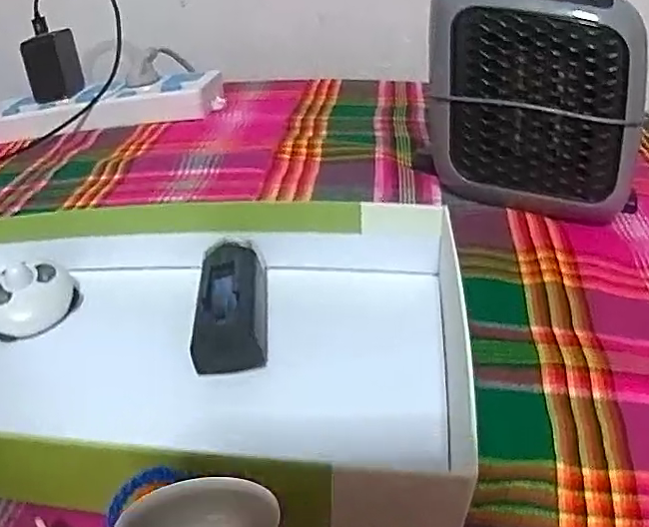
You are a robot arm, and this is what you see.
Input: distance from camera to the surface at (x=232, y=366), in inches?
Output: 8.9 inches
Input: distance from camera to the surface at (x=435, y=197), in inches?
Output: 13.9 inches
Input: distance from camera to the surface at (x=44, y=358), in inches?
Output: 9.5 inches
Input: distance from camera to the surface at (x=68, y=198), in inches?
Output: 15.3 inches
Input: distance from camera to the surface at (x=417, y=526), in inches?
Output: 6.2 inches
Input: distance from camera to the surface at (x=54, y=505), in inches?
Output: 6.9 inches
